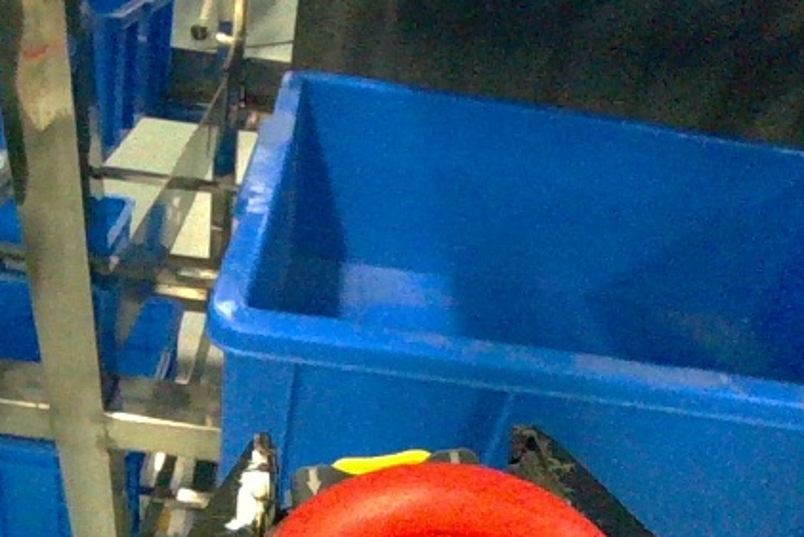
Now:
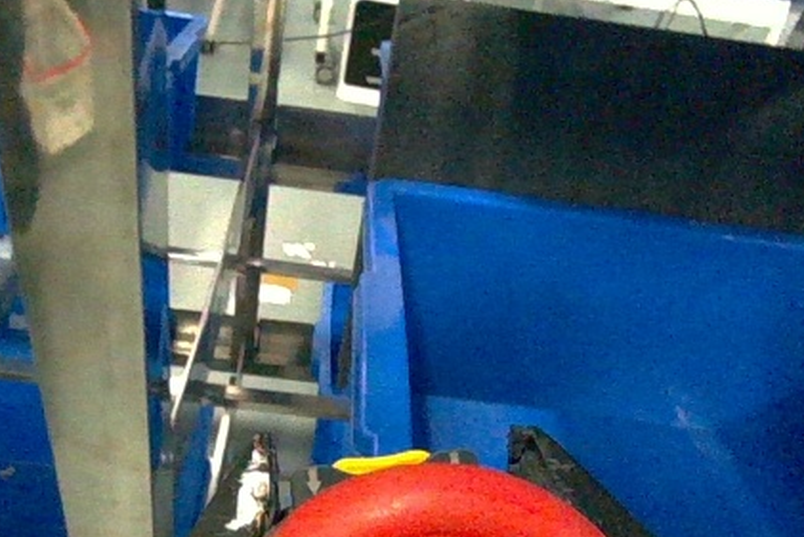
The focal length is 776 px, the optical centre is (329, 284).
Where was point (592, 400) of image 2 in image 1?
[483, 269]
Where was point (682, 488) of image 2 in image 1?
[550, 334]
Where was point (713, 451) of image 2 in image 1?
[582, 311]
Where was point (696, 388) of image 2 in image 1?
[568, 259]
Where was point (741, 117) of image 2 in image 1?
[585, 19]
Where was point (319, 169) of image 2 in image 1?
hidden
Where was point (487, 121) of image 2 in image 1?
[381, 22]
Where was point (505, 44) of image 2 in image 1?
out of view
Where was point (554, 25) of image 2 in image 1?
out of view
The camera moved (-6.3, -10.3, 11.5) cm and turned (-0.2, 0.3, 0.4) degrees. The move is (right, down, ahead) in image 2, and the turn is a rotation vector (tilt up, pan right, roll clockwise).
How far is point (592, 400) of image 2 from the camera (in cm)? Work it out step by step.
Same point in image 1: (483, 269)
Lens distortion: small
With the camera's turn undone = (483, 269) rotated by (0.2, -0.3, -0.4) degrees = (479, 265)
Disparity in y = 265 − 400 = -135 px
Pixels from centre = 265 − 284 = -19 px
Depth = (focal length × move down − pixels from centre × move ahead) ÷ disparity = (776 × (-10.3) − (-19) × 11.5) ÷ (-135) = (-7992.8 − (-218.5)) ÷ (-135) = -7774.3 ÷ (-135) = 57.6 cm
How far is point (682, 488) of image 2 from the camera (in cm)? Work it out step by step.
Same point in image 1: (550, 334)
Lens distortion: small
With the camera's turn undone = (550, 334) rotated by (0.2, -0.3, -0.4) degrees = (546, 330)
Disparity in y = 330 − 488 = -158 px
Pixels from centre = 330 − 284 = 46 px
Depth = (focal length × move down − pixels from centre × move ahead) ÷ disparity = (776 × (-10.3) − 46 × 11.5) ÷ (-158) = (-7992.8 − 529) ÷ (-158) = -8521.8 ÷ (-158) = 53.9 cm
